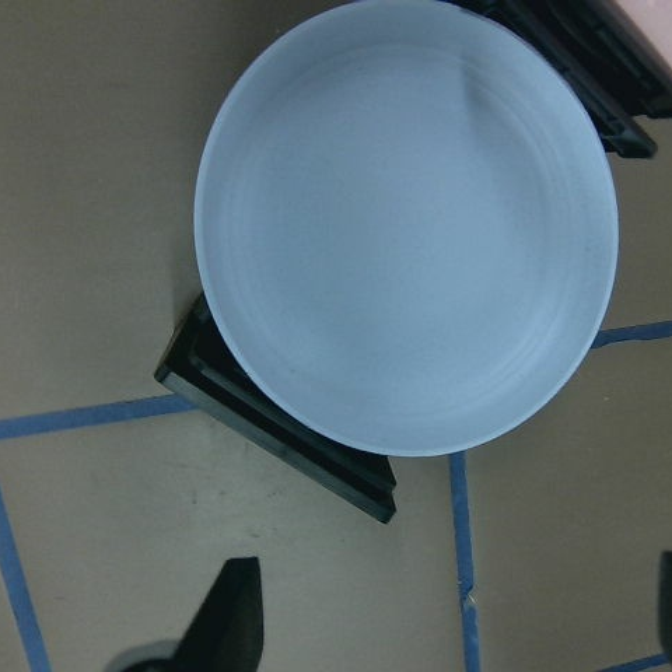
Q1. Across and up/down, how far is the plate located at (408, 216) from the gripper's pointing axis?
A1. left by 1.2cm / up by 9.9cm

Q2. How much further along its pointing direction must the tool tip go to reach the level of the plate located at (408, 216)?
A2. approximately 16.9cm

